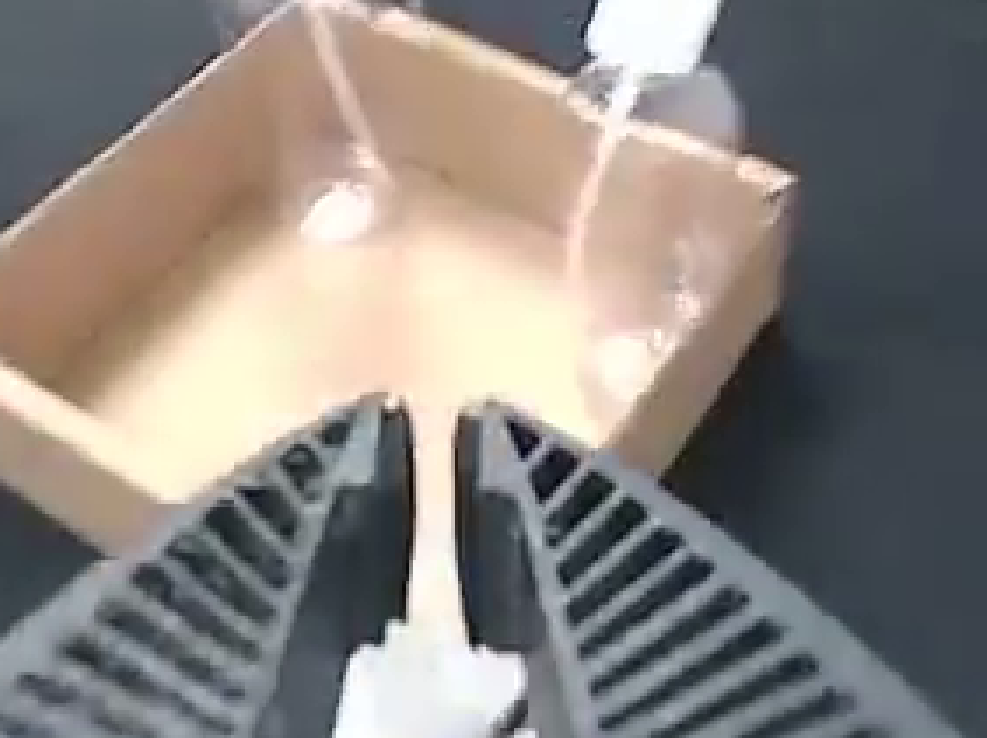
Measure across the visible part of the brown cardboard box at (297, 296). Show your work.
Actual size ≈ 16.1 cm
Endpoints: (53, 192), (671, 457)
Size in pixels = √((671 − 53)² + (457 − 192)²) = 672 px
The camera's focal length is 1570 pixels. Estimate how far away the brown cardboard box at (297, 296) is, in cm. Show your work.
Distance = focal length × actual size ÷ size in pixels = 1570 × 16.1 ÷ 672 = 37.6 cm
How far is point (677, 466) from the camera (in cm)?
37.3
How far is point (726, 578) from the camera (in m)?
0.104
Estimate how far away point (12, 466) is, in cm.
37.5
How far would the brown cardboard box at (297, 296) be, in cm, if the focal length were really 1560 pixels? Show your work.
Distance = focal length × actual size ÷ size in pixels = 1560 × 16.1 ÷ 672 = 37.4 cm
